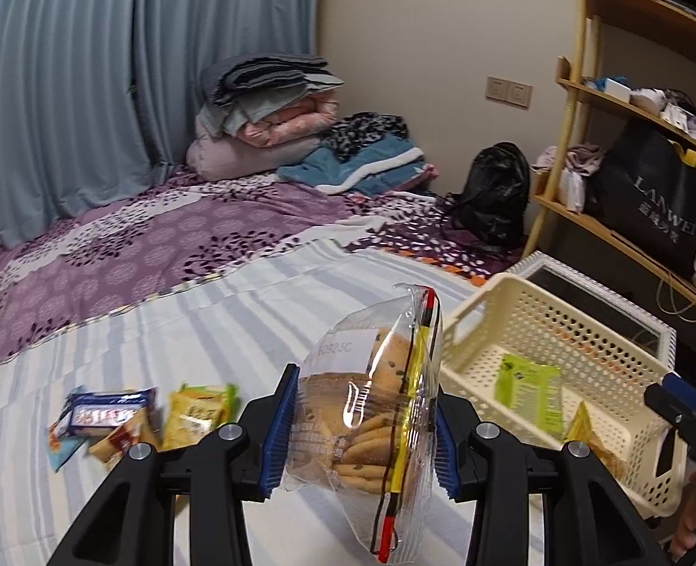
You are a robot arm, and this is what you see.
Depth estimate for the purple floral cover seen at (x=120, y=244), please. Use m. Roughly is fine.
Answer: The camera is 0.77 m from the purple floral cover seen at (x=120, y=244).
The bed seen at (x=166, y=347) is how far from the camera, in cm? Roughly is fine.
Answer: I'd estimate 39 cm.
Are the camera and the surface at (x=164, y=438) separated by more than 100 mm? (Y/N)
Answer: Y.
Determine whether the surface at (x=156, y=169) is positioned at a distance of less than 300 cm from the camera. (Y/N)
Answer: Y.
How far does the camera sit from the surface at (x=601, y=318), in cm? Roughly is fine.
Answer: That's 47 cm.
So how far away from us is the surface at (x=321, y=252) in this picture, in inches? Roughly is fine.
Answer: Maybe 30 in.
